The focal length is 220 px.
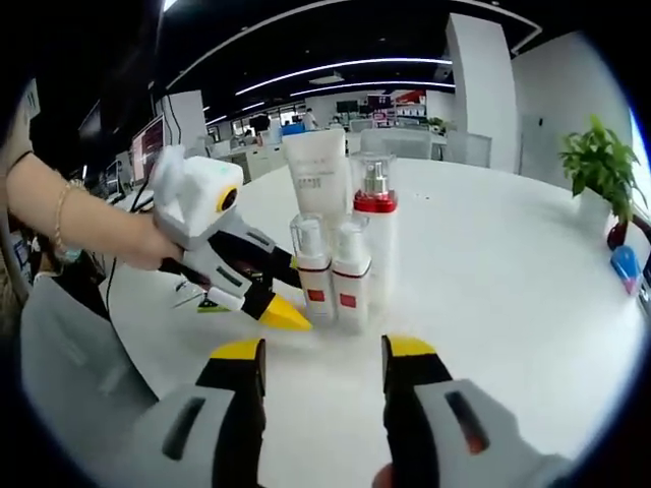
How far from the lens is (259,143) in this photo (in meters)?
2.87

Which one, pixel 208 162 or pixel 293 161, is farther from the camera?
pixel 293 161

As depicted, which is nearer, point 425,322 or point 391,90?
point 425,322

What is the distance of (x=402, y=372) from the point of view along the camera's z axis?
68 mm

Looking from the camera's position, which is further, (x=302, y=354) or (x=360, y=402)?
(x=302, y=354)

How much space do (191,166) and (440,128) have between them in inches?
197.29

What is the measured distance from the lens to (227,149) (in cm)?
329.8

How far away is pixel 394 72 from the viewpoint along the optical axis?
13.190 feet

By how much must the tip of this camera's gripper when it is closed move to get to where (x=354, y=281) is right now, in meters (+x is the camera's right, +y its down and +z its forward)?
(0.013, -0.025, 0.040)

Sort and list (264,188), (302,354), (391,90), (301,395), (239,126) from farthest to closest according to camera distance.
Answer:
1. (239,126)
2. (391,90)
3. (264,188)
4. (302,354)
5. (301,395)

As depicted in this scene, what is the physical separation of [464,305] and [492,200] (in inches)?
17.19

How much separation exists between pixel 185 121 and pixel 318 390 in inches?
198.03

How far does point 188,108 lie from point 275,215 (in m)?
4.83

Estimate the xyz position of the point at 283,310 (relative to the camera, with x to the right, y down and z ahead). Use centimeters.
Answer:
(-3.5, 5.9, 17.9)

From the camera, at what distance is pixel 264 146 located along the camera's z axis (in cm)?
269.1

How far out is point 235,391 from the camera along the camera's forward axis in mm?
58

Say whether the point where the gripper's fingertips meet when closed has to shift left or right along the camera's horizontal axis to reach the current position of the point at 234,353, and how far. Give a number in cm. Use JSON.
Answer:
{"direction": "left", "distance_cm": 5.3}

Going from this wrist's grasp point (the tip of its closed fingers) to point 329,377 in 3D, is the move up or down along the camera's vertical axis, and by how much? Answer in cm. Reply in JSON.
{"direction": "down", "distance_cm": 6.8}

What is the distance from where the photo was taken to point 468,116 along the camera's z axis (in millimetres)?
1659

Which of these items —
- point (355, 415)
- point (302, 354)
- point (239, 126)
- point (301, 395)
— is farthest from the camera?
point (239, 126)

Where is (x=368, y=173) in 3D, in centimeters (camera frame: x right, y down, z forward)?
(3.8, -5.9, 17.0)

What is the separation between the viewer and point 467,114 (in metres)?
1.65

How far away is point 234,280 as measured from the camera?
6.91 inches

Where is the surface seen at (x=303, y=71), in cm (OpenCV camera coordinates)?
(-46.1, -398.9, 376.4)

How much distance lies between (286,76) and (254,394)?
5616 millimetres

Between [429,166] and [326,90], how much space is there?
563.4 cm

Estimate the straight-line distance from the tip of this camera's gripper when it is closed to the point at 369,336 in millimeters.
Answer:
93
